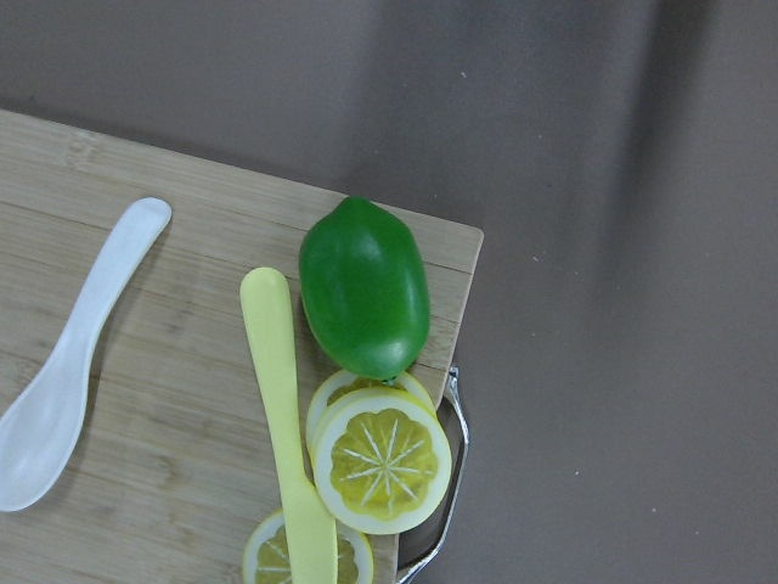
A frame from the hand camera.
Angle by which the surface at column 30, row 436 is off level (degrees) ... 13
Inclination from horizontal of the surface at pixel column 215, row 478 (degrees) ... 0
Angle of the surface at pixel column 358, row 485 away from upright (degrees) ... 89
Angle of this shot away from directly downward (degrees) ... 4
